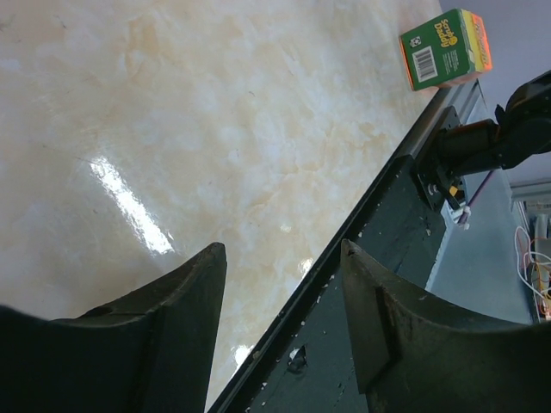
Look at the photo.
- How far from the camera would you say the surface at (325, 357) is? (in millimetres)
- Somewhere near 238 millimetres.
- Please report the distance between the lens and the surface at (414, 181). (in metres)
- Close to 0.381 metres.
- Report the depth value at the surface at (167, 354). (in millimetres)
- I'd estimate 76 millimetres.
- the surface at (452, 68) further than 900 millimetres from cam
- No
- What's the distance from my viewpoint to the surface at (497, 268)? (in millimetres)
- 556 millimetres from the camera.
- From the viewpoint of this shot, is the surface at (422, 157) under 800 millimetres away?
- Yes
